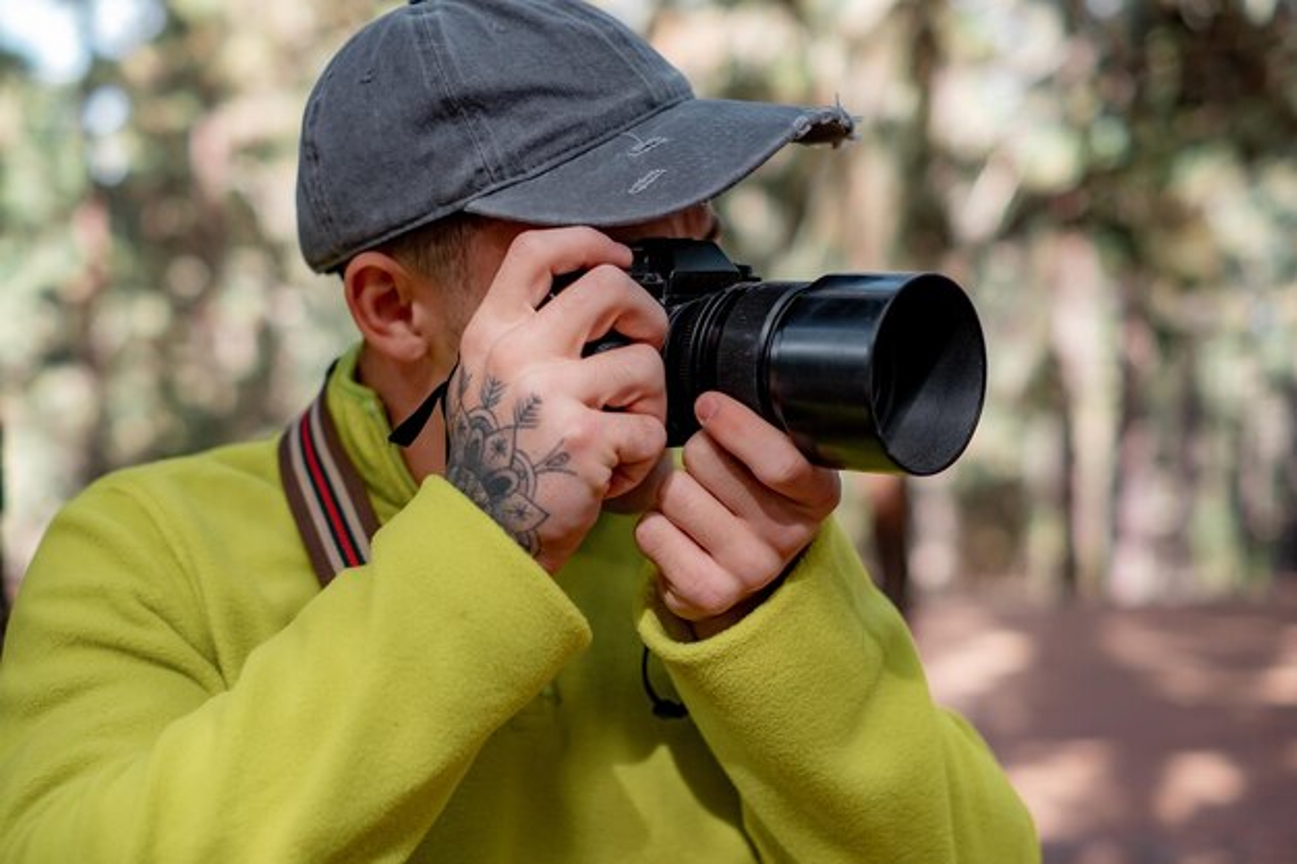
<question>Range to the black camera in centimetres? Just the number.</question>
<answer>85.3</answer>
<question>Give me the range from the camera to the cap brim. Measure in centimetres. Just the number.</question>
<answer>99.0</answer>
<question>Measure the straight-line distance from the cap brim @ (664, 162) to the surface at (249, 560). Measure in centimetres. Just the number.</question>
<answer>26.9</answer>
